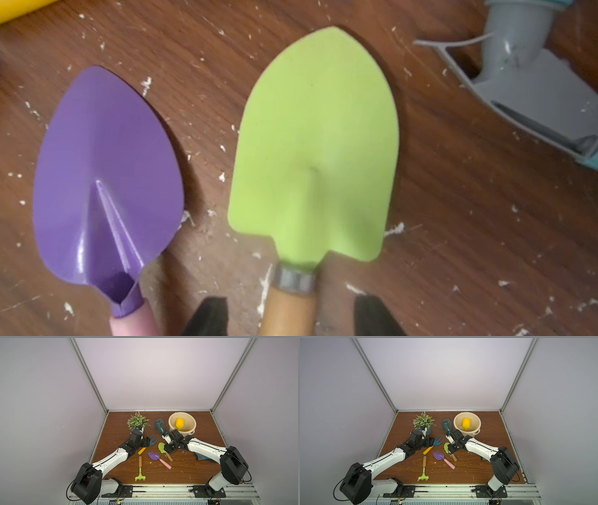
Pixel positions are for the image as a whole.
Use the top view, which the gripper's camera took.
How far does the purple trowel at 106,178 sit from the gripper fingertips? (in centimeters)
It's 12.4 cm.
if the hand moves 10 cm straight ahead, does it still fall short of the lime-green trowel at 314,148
no
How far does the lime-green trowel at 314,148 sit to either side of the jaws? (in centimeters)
My estimate is 1.5 cm right.
